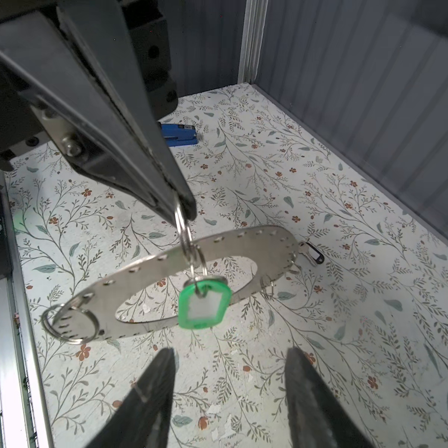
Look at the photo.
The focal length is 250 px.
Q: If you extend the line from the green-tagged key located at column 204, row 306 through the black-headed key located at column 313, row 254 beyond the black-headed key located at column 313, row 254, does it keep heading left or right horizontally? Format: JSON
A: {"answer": "right"}
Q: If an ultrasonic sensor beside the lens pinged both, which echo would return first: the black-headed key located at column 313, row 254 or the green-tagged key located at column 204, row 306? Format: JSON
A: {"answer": "the green-tagged key"}
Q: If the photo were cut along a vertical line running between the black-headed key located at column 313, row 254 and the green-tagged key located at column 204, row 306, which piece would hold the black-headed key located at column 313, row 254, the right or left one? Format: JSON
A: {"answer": "right"}
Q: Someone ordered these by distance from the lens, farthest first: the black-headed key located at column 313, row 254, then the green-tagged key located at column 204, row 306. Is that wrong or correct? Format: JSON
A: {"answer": "correct"}
